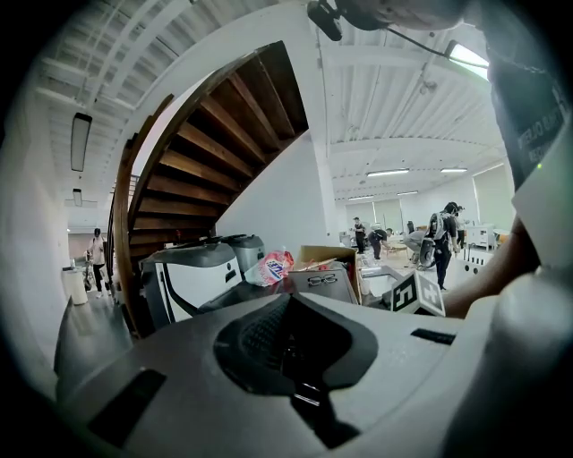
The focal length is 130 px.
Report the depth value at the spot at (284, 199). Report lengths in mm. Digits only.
1823
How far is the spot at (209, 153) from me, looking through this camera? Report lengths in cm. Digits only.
109.3
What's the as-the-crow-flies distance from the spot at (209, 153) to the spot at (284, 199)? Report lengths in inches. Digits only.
41.7
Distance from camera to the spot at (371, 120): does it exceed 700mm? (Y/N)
Y
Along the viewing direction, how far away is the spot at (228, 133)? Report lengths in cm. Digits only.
107.4
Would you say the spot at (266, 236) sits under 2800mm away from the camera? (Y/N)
Y
